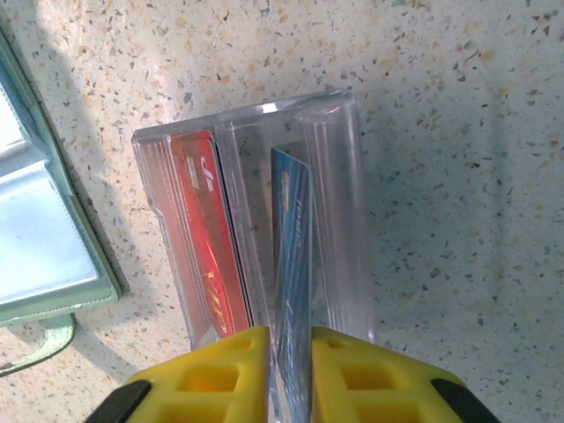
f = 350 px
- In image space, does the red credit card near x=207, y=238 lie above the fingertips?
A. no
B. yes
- B
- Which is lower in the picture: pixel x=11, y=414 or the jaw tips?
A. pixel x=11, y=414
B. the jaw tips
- A
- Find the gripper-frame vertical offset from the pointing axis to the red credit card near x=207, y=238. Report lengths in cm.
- 1.1 centimetres up
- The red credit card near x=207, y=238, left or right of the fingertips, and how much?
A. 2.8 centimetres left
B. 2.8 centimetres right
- A
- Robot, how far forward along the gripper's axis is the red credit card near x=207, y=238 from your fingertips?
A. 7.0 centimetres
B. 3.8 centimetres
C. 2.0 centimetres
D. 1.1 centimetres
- B
